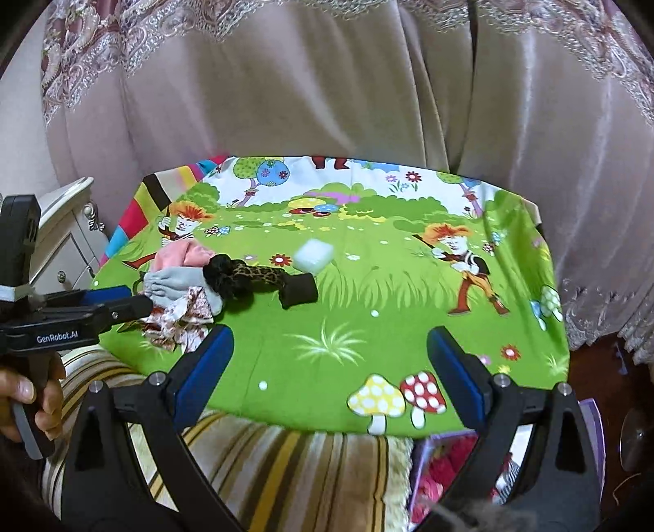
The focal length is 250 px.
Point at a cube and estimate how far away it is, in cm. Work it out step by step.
Location: (313, 256)
Endpoints: (297, 250), (329, 262)
Span in the image = √((329 − 297)² + (262 − 250)²) = 34 px
Actual span ≈ 5.7 cm
Depth = focal length × actual span ÷ span in the image = 250 × 5.7 ÷ 34 = 41.9 cm
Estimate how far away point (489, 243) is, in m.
0.462
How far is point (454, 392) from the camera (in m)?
0.080
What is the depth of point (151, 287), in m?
0.291
